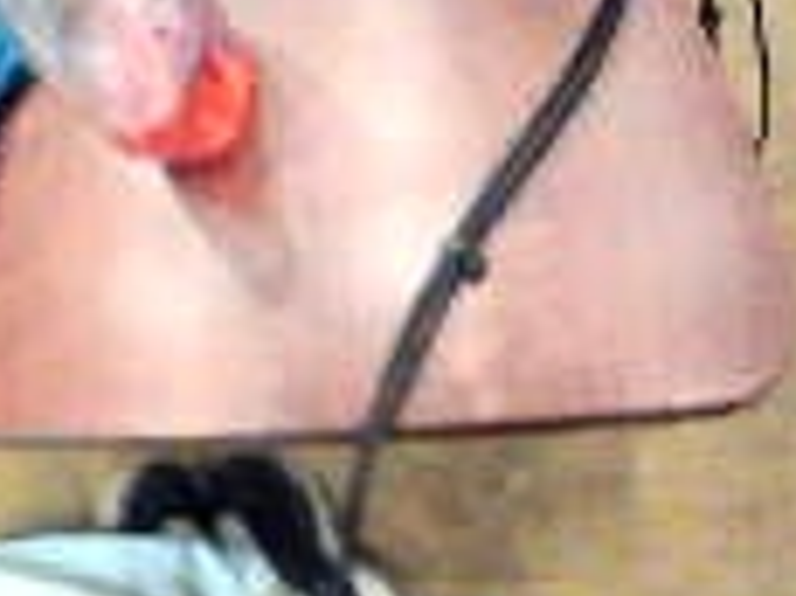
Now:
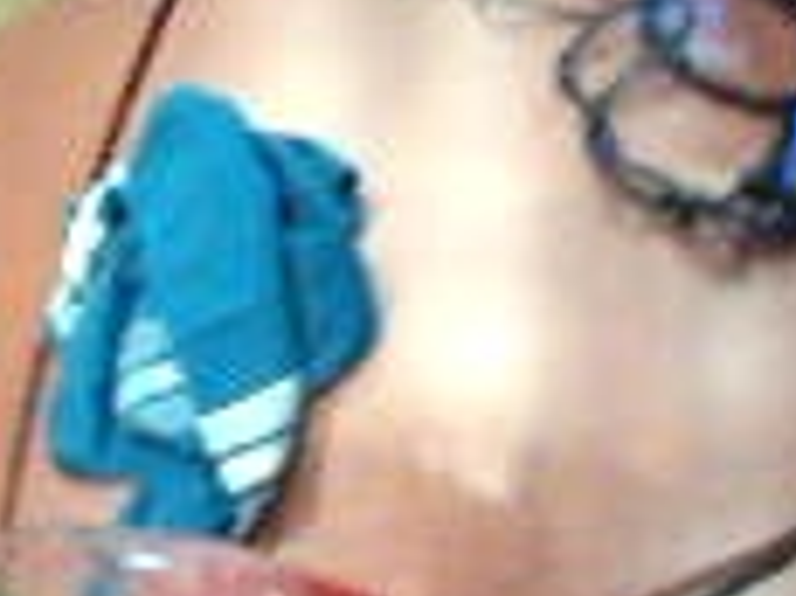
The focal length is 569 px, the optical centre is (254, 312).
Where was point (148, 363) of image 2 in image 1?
out of view
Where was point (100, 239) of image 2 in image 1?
out of view
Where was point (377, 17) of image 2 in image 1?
out of view
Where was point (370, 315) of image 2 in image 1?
hidden
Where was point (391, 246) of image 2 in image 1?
out of view
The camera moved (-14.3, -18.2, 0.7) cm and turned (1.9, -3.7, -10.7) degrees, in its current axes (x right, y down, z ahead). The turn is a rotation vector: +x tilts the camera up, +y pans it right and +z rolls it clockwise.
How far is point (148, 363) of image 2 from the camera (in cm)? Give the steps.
Same point in image 1: out of view, so can't triangulate
Depth ≈ 31.4 cm
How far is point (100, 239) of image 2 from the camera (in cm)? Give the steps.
Same point in image 1: out of view, so can't triangulate
Depth ≈ 39.1 cm
